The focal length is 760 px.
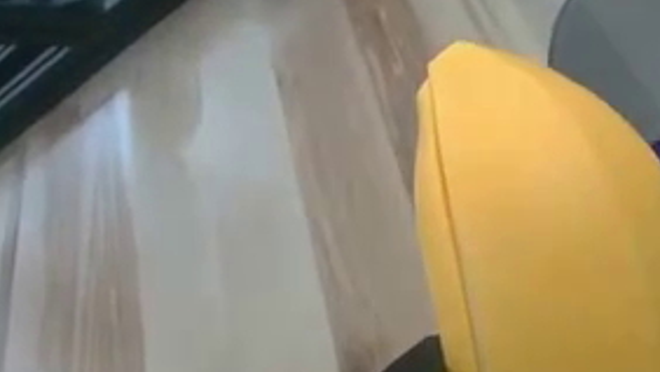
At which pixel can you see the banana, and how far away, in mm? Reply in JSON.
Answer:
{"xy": [565, 345], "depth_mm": 78}

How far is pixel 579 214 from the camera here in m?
0.080

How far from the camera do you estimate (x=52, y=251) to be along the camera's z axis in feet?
1.369

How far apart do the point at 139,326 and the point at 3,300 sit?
0.120m

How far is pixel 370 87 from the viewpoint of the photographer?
12.59 inches

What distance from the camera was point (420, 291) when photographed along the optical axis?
0.249 metres

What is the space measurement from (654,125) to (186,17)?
1.115 ft

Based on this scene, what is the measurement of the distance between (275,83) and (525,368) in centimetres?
30.0

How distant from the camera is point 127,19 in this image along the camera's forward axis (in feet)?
1.548

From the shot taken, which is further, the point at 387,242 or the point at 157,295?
the point at 157,295

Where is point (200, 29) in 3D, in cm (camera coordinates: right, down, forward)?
(-6.7, -8.4, 44.1)

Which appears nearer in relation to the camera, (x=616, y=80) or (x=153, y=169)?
(x=616, y=80)

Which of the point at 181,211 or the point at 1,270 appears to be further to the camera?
the point at 1,270

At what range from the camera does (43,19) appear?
468mm

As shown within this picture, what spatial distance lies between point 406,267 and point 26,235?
26.0 centimetres

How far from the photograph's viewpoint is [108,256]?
0.382 meters

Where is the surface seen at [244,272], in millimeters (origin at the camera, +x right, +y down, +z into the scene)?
(-32, 35, 312)

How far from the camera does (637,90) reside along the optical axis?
0.160 m
